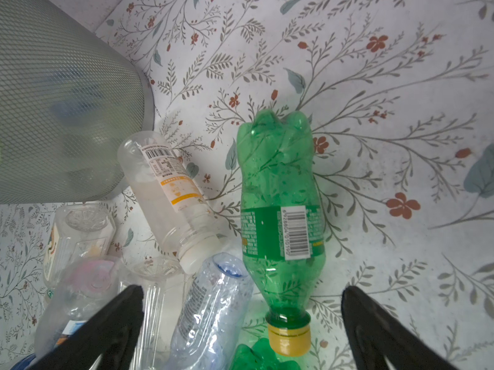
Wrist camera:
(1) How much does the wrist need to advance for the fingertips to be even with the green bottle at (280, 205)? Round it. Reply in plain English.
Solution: The green bottle at (280, 205): 5 cm.
